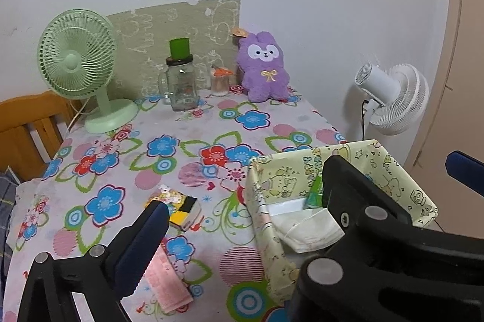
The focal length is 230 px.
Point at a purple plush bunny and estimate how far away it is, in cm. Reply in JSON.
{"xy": [265, 79], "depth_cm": 61.2}
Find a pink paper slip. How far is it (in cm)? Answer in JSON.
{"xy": [172, 294], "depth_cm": 20.7}
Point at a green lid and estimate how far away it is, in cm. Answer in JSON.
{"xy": [178, 45], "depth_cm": 50.6}
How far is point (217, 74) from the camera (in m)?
0.603
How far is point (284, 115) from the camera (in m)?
0.576
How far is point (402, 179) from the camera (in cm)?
25.8
